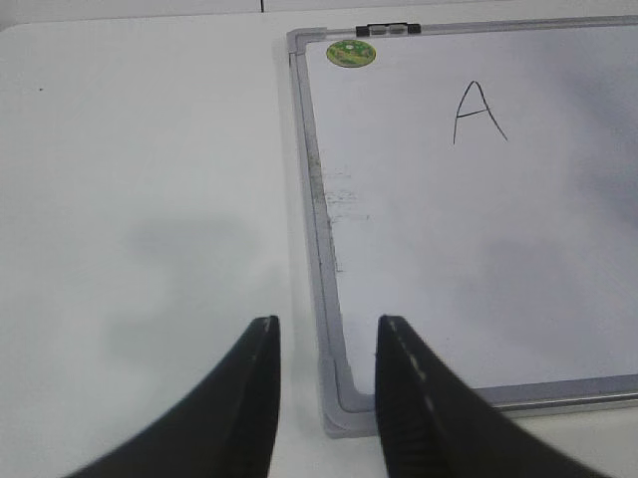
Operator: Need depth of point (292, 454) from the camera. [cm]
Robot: 28.3 centimetres
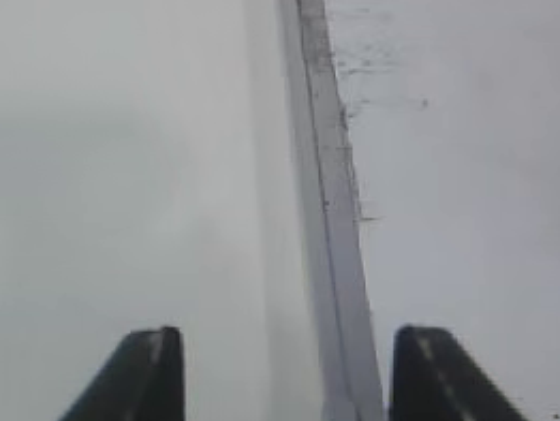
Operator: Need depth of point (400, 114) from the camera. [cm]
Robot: 38.5 centimetres
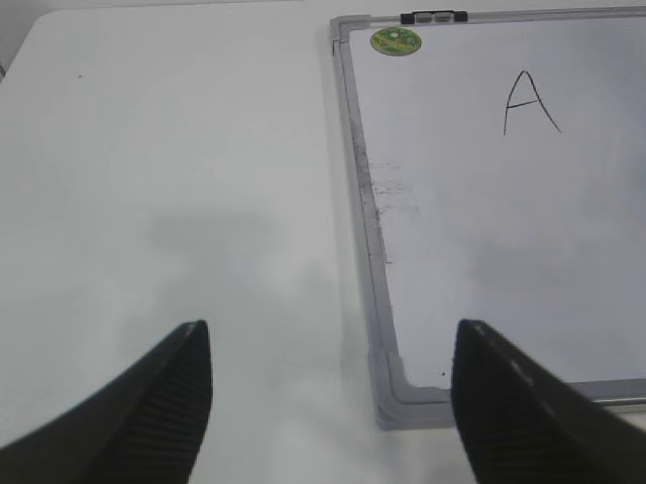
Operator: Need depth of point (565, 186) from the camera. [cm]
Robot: 40.0 centimetres
